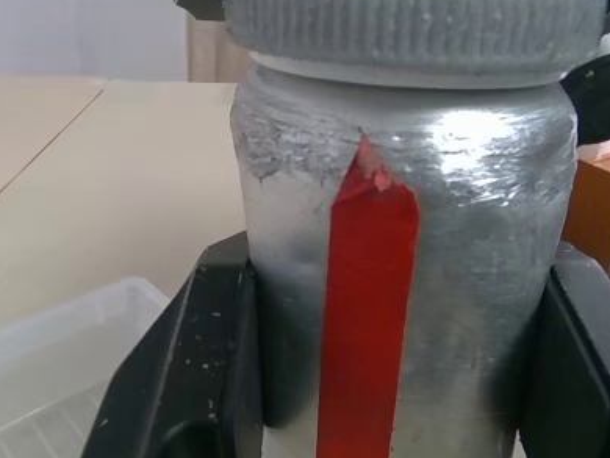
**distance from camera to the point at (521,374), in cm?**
approx. 7.8 cm

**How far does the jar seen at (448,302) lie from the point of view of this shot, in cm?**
approx. 6.9 cm

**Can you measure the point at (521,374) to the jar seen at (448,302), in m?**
approx. 0.018 m

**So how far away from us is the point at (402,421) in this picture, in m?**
approx. 0.074 m

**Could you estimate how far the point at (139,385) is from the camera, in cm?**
approx. 6.5 cm

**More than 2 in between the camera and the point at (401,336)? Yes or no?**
yes

